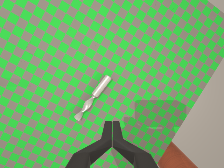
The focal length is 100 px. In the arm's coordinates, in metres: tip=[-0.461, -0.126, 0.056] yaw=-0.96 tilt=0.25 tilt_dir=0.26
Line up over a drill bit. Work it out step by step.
Drill bit: at (94, 95)
Where the gripper would land: (108, 102)
Offset right in the picture ≈ -0.023 m
Offset up in the picture ≈ 0.016 m
Picture right, in the arm's axes = (cos(yaw), sin(yaw)) = (cos(-0.96), sin(-0.96)) = (0.574, -0.819)
Picture up, in the arm's axes = (-sin(yaw), cos(yaw)) = (0.819, 0.574)
Move = offset right × picture right + offset up × picture up = -0.023 × (0.574, -0.819) + 0.016 × (0.819, 0.574) = (0.000, 0.028) m
Target = tip + move = (-0.461, -0.126) + (0.000, 0.028) = (-0.461, -0.098) m
Length of the move = √(0.000² + 0.028²) = 0.028 m
Already lined up (within 0.02 m)? 0.028 ≥ 0.02, so no
